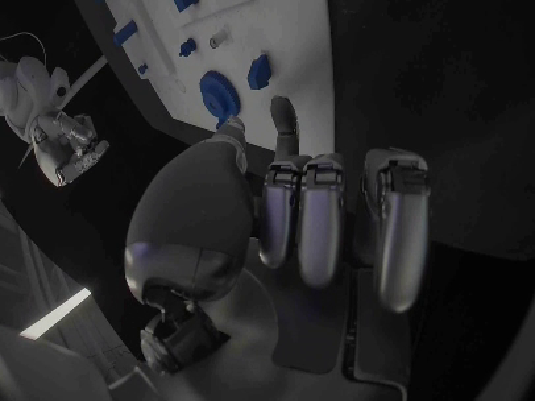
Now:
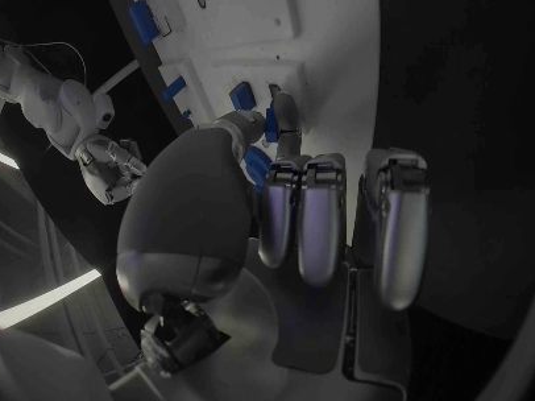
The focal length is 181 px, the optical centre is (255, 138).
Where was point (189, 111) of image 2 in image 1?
[145, 65]
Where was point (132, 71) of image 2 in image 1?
[99, 69]
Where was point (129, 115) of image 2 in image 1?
[100, 116]
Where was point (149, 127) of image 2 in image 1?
[121, 126]
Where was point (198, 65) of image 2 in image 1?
out of view
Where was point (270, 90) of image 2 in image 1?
out of view
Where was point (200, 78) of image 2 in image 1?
[151, 15]
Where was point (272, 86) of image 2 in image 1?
out of view
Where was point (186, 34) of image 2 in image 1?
out of view
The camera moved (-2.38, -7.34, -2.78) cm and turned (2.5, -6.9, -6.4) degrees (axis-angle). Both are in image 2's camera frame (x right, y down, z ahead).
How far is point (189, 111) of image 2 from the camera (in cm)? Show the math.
Same point in image 1: (145, 65)
Lens distortion: too large to triangulate
Estimated depth ≈ 34.5 cm
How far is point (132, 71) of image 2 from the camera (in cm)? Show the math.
Same point in image 1: (99, 69)
Lens distortion: too large to triangulate
Estimated depth ≈ 141.5 cm
